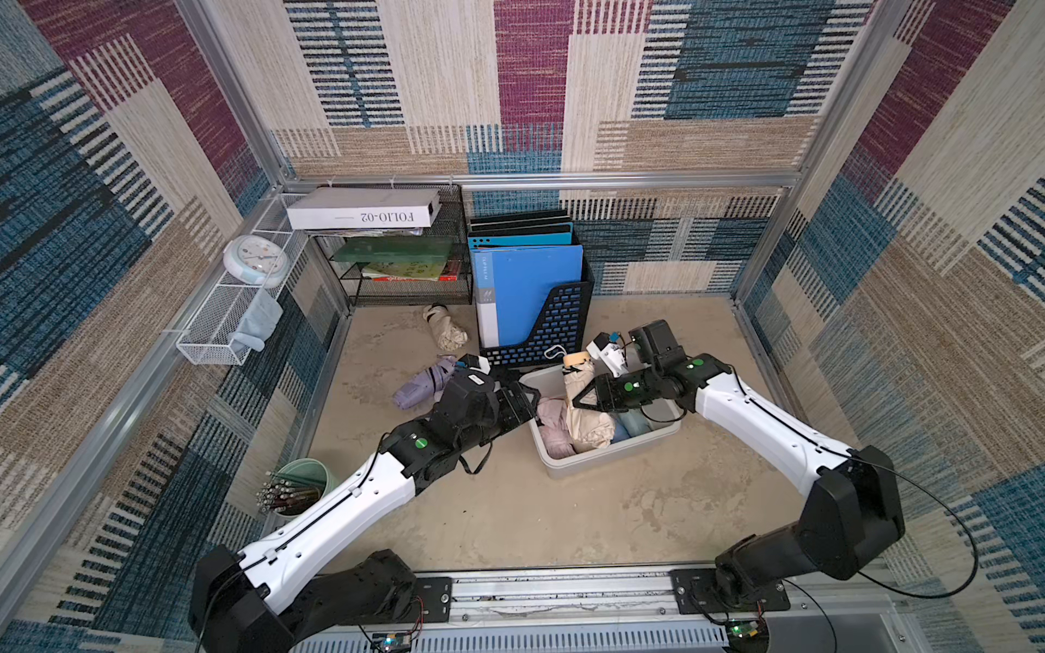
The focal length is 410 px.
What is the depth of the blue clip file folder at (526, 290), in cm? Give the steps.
True size ≈ 21.7 cm
Endpoints: (526, 245), (526, 336)
Size in pixels = 336 - 245 = 91 px
Distance = focal length · true size / size in pixels = 410 · 21.7 / 91 = 97.8 cm
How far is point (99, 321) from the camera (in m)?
0.552
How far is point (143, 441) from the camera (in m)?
0.612
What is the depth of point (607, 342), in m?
0.769
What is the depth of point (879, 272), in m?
0.774
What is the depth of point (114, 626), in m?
0.563
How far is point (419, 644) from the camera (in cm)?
71.1
